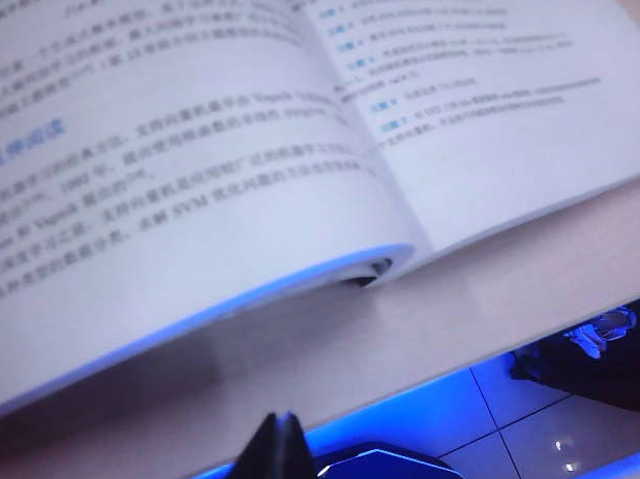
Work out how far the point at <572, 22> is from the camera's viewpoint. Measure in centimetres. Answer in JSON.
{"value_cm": 22.4}
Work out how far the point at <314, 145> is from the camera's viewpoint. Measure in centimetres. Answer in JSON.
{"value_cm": 11.8}
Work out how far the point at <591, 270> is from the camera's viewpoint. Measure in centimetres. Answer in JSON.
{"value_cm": 17.4}
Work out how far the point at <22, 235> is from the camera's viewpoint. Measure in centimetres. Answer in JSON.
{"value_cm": 10.1}
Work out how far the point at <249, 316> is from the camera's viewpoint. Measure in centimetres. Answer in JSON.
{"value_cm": 14.4}
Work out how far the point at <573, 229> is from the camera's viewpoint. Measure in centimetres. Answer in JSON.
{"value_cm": 18.0}
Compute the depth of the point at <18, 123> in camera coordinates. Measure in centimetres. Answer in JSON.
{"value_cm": 11.0}
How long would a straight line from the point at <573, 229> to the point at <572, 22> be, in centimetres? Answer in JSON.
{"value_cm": 11.2}
